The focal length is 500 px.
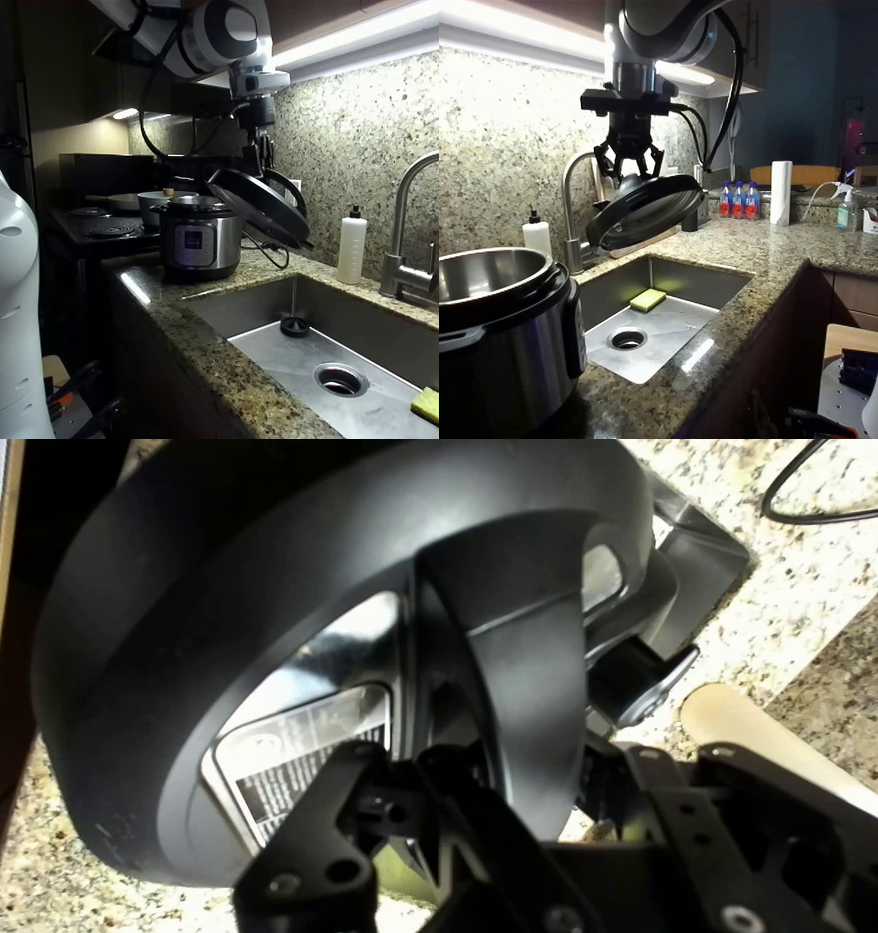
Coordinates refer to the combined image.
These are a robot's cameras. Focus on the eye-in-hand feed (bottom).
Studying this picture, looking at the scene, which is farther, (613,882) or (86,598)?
(86,598)

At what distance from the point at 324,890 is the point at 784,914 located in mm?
69

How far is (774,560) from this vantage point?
1.485 feet

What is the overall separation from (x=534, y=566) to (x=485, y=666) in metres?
0.026

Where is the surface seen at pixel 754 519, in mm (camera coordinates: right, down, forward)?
(269, -145, 433)

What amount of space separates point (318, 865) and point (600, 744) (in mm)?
81

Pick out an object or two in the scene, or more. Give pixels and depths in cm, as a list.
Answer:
- lid (289,576): 10.6 cm

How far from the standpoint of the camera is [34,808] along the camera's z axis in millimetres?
473

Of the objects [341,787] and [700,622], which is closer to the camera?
[341,787]

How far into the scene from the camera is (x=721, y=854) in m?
0.084

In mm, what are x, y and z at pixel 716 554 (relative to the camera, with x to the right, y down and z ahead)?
(246, -119, 452)

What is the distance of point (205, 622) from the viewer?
10.6 centimetres

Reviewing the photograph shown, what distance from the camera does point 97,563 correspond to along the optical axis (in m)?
0.107

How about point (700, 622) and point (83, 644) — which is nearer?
point (83, 644)

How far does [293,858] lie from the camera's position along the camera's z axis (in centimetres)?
9.0

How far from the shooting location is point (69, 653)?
0.372 ft

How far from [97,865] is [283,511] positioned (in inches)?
22.34

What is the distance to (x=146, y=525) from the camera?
0.102 m
